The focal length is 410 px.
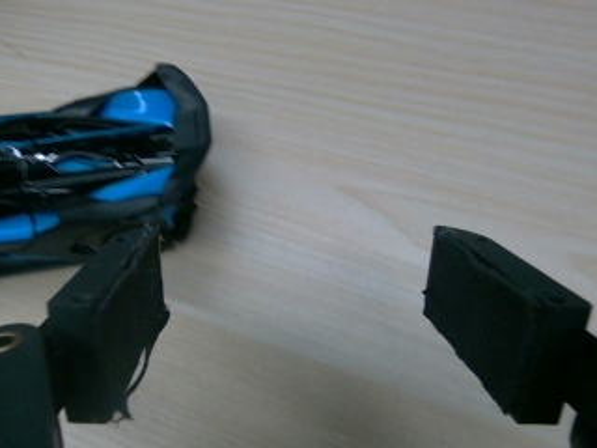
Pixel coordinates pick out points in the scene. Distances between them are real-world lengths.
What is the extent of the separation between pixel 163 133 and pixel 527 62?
0.185 meters

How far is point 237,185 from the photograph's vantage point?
0.561 ft

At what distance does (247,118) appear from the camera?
0.190 m

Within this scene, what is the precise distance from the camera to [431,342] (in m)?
0.142

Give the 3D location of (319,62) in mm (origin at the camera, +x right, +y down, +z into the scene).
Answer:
(11, -84, 212)

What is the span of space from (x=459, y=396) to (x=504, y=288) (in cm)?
7.3

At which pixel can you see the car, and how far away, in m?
[34, 187], 0.132 m

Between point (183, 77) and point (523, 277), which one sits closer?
point (523, 277)

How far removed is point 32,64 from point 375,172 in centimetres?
19.1

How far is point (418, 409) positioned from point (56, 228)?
0.434 ft

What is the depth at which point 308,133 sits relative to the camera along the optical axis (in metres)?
0.187

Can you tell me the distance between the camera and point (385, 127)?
0.624 ft

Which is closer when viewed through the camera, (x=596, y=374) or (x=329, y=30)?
(x=596, y=374)

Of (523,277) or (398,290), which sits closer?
(523,277)

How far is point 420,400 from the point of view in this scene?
0.434ft

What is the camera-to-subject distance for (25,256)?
13.8 cm

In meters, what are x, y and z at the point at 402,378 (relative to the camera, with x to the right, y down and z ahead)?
(0.033, 0.050, 0.136)

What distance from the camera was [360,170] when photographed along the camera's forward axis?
0.583ft
